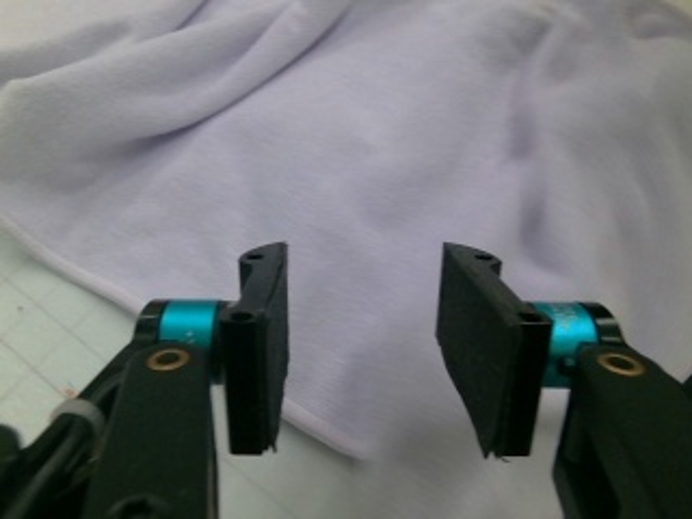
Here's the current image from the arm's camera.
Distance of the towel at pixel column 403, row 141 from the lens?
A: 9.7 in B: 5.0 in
A
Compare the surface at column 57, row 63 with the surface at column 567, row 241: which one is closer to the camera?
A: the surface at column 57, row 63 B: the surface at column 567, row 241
B
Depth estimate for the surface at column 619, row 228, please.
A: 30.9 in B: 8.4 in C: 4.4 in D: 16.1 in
B
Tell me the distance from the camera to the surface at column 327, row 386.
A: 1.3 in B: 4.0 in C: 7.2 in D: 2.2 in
C
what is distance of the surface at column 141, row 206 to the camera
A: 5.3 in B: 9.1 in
B
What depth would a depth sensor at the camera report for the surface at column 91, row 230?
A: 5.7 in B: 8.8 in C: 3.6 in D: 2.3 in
B
